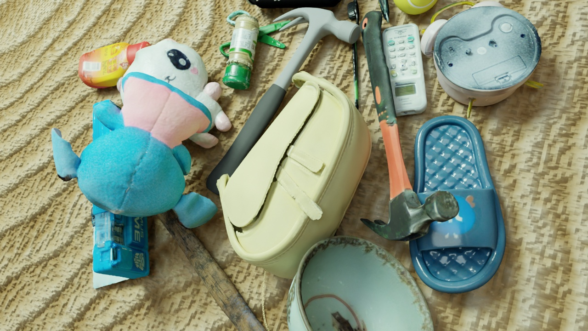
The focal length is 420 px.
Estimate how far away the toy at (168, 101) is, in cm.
63.7
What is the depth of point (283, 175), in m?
0.468
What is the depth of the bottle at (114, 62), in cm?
72.3
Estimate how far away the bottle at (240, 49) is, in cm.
64.5
